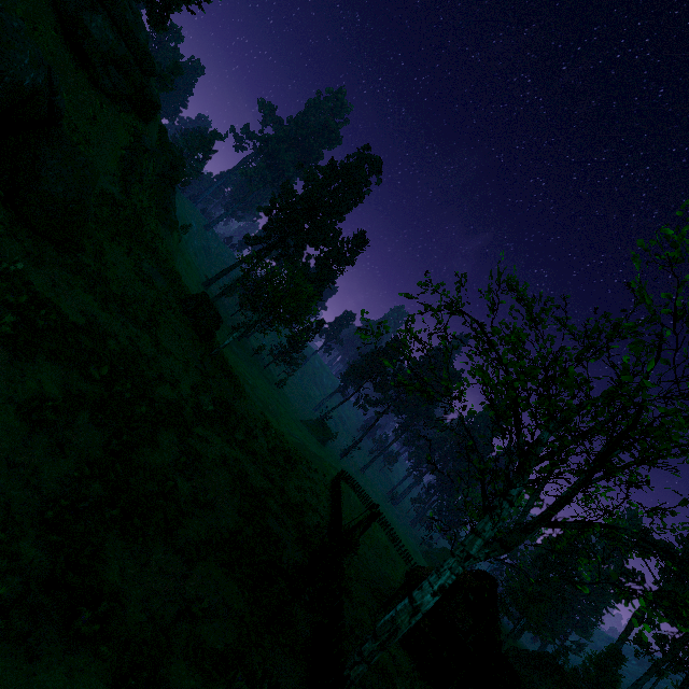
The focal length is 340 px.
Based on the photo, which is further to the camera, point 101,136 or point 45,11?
point 101,136

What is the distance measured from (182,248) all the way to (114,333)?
53773 mm

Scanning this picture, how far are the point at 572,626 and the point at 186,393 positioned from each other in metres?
104

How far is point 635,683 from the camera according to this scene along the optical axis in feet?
188

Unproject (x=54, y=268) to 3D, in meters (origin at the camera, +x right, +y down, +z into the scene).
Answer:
(-12.26, -3.21, 14.56)

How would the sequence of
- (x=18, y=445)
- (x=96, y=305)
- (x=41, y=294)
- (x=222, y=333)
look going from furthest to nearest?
(x=222, y=333) > (x=96, y=305) > (x=41, y=294) > (x=18, y=445)

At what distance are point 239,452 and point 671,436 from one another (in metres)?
18.0

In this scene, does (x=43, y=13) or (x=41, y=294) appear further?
(x=43, y=13)

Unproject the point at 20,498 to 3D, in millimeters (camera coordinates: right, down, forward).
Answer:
(-7124, 3402, 7586)

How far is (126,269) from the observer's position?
66.3 ft

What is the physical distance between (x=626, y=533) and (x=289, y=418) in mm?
46819

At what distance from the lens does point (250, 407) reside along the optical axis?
32.3 meters

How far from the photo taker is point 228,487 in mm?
14609

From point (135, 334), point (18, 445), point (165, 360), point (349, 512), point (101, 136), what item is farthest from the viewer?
point (349, 512)

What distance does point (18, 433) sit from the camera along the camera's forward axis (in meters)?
8.30

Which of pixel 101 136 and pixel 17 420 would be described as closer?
pixel 17 420

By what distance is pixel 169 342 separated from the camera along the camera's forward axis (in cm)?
2119

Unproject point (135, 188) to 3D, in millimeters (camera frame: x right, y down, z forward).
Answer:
(-16344, -12143, 26891)

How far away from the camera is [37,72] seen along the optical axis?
1297 cm

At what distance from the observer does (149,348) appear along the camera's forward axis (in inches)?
712

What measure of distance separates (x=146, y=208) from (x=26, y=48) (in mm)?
17297

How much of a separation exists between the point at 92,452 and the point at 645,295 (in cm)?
1689

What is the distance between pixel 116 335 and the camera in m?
15.8
